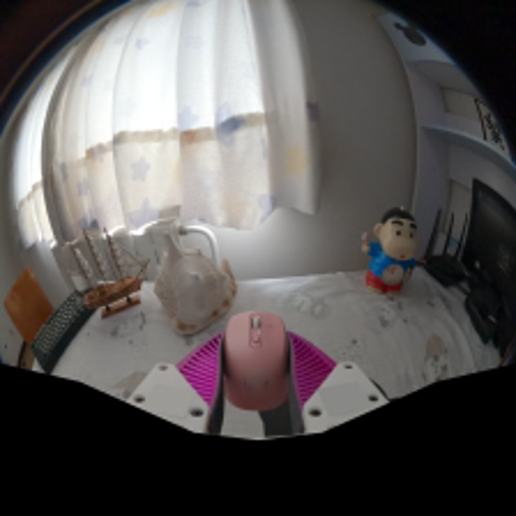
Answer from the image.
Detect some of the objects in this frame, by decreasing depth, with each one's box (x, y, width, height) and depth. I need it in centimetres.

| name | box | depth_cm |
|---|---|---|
| wooden model sailing ship | [71, 228, 79, 90] | 40.7 |
| cartoon boy figurine | [362, 207, 55, 86] | 40.3 |
| large conch shell | [154, 226, 83, 108] | 36.8 |

